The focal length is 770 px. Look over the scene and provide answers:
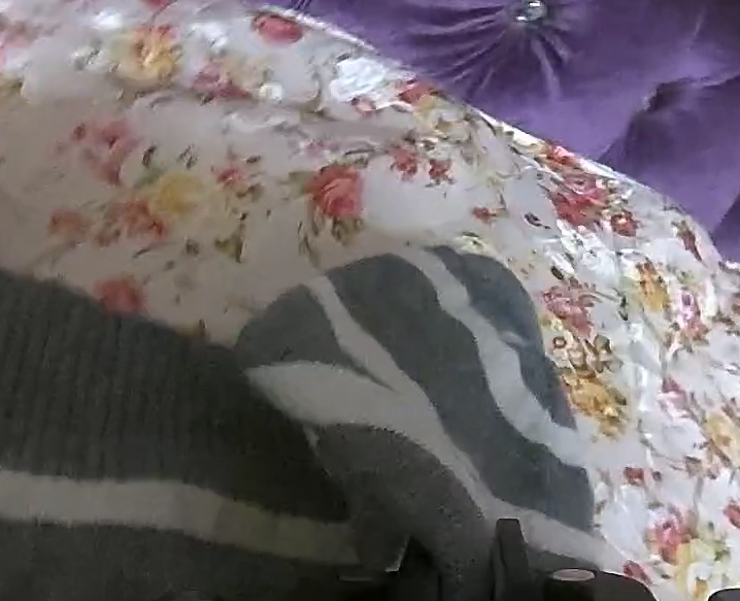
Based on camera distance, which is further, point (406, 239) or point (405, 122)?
point (405, 122)

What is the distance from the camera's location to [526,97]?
38.1cm

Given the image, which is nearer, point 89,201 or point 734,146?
point 89,201

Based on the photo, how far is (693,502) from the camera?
10.87 inches

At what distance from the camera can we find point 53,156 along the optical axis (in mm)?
220

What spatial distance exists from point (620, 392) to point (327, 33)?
0.20 metres

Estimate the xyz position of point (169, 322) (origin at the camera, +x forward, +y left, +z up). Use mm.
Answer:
(208, 56, -5)

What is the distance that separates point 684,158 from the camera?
0.41 meters

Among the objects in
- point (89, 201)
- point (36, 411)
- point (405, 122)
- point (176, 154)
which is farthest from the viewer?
point (405, 122)

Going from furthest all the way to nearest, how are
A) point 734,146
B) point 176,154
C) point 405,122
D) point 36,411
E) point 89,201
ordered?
point 734,146
point 405,122
point 176,154
point 89,201
point 36,411

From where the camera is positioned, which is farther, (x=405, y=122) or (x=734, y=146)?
(x=734, y=146)

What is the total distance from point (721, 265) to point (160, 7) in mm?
346

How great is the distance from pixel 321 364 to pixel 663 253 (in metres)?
0.28

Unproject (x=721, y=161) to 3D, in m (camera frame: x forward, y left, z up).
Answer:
(0.416, -0.206, 0.086)

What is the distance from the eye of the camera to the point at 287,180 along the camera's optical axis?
0.26 meters

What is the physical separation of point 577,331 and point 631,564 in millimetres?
103

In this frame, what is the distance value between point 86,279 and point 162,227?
0.03 meters

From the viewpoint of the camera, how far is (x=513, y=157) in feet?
1.21

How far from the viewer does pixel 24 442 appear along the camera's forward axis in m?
0.15

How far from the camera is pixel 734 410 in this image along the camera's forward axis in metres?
0.33

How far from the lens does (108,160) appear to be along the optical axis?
230 millimetres

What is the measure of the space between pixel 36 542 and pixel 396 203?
0.610 feet

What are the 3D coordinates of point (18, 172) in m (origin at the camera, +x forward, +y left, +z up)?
(0.210, 0.105, 0.039)
